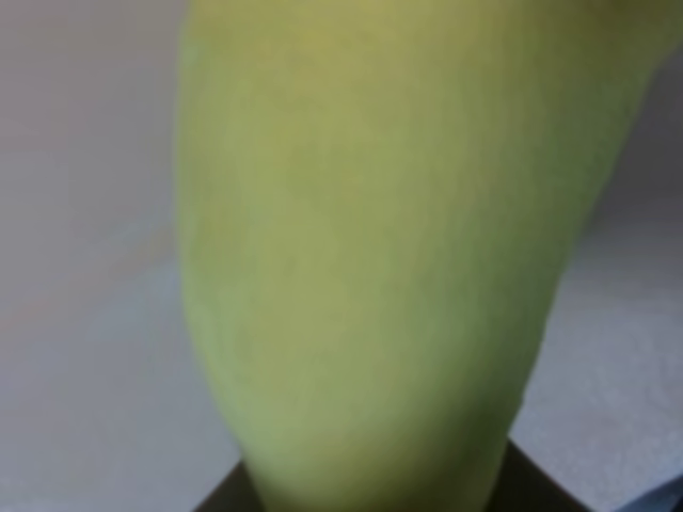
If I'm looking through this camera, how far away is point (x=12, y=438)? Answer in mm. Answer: Around 300mm
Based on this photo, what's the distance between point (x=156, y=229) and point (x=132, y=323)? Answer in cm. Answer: Around 4.5cm
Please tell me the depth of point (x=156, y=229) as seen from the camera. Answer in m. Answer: Around 0.264m
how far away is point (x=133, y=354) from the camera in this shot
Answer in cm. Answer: Around 28.5cm
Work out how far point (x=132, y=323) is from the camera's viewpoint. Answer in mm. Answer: Around 280mm
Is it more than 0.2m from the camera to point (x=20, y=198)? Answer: Yes
